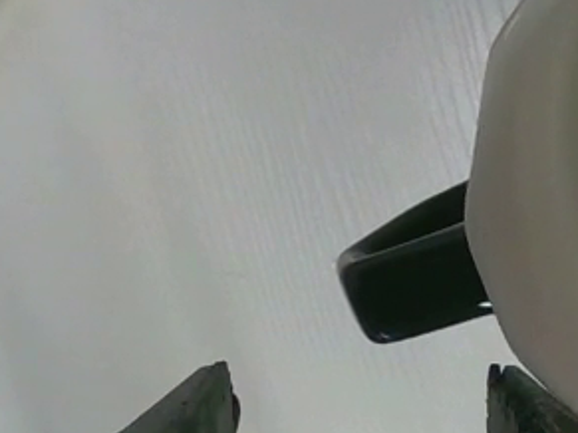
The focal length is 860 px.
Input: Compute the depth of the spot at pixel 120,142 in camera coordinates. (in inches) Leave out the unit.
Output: 11
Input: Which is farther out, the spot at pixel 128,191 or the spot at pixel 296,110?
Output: spot at pixel 128,191
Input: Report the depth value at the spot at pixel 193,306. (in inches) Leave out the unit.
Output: 12
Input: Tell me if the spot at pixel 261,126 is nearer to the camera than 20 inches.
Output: Yes
